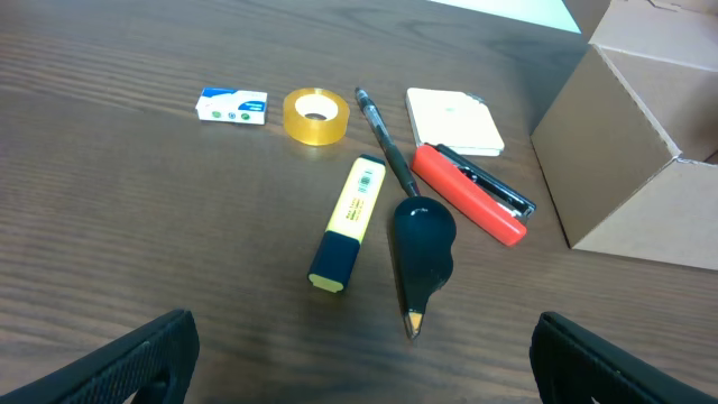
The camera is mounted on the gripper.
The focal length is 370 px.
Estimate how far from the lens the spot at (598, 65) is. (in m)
Approximately 0.276 m.

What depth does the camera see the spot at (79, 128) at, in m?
0.269 m or so.

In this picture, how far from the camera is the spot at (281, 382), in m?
0.189 m from the camera.

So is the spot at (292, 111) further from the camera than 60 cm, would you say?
No

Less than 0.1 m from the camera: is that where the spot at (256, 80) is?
No

